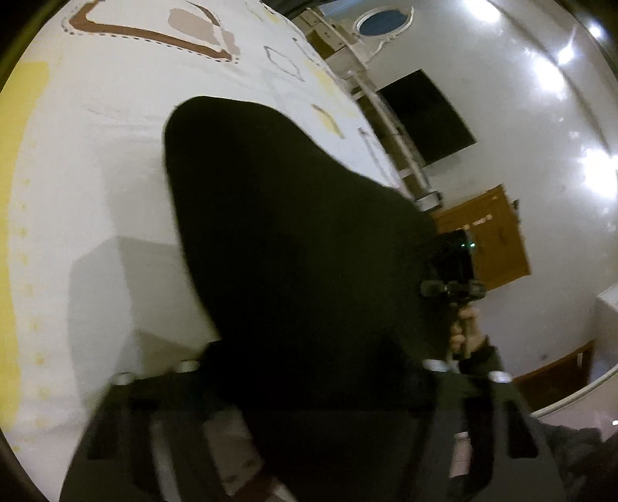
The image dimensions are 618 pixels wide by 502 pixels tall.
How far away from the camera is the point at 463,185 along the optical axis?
1.602 metres

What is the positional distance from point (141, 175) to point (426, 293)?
0.309m

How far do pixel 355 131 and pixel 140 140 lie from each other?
2.000 ft

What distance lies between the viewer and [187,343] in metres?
0.091

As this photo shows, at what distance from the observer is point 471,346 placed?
0.332 metres

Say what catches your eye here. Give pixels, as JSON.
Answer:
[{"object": "black pants", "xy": [294, 247]}, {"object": "bed", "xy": [97, 162]}]

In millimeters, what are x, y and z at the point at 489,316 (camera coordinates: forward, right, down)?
(1543, 1511, 502)

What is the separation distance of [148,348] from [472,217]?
5.617ft

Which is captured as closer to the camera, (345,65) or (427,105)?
(427,105)

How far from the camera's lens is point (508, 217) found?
1143mm

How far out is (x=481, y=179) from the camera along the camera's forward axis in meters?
1.503

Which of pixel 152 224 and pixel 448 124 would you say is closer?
pixel 152 224

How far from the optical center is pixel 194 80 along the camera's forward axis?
0.152m

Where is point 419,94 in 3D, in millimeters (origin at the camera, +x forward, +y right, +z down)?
(1514, 930, -1393)

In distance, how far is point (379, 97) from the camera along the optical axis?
171.1cm

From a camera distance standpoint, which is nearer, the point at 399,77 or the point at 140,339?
the point at 140,339

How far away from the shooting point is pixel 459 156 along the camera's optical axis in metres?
1.580

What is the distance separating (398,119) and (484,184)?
2.979 ft
